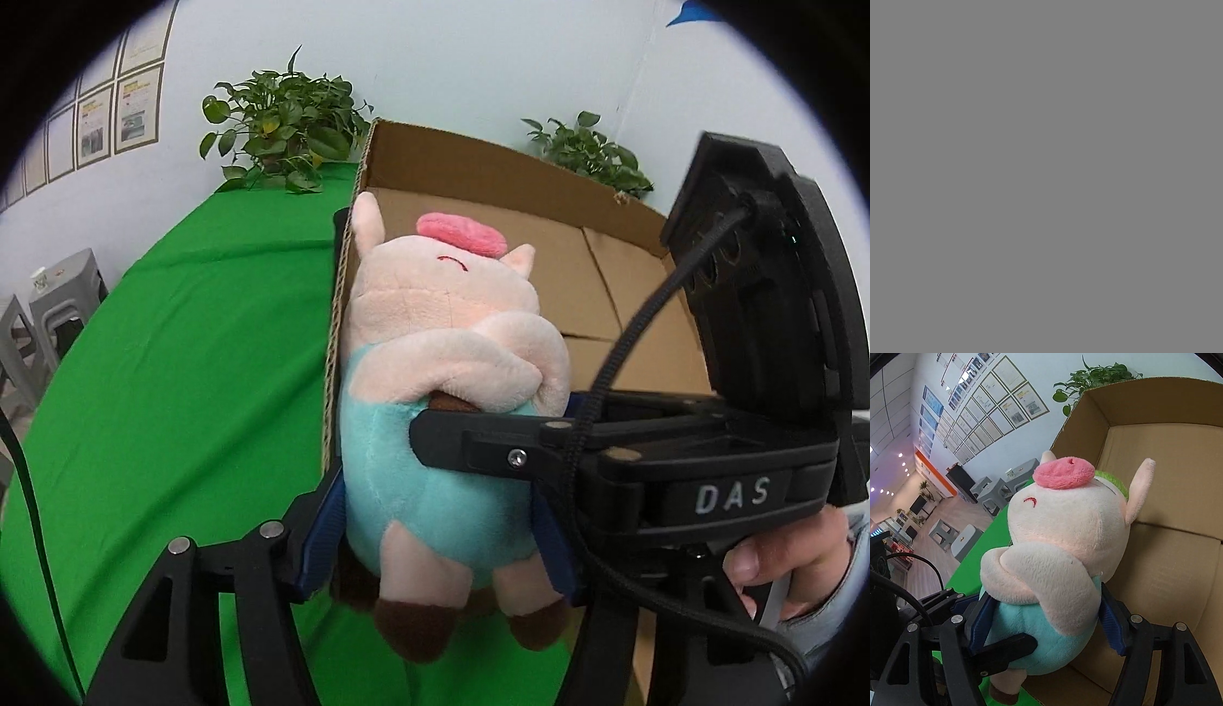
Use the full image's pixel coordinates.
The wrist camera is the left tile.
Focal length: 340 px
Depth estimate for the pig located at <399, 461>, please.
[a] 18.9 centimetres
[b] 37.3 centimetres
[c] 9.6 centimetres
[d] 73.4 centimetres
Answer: [c]
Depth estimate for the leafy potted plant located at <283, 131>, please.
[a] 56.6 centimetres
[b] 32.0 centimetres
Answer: [a]
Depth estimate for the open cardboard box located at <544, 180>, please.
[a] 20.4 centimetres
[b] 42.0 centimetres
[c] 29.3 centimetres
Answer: [c]
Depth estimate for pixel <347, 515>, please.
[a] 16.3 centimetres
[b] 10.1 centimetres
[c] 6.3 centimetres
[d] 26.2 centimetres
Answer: [b]
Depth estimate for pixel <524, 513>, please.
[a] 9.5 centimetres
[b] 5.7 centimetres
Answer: [a]
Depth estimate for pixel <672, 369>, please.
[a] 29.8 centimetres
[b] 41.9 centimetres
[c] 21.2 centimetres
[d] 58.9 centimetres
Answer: [a]
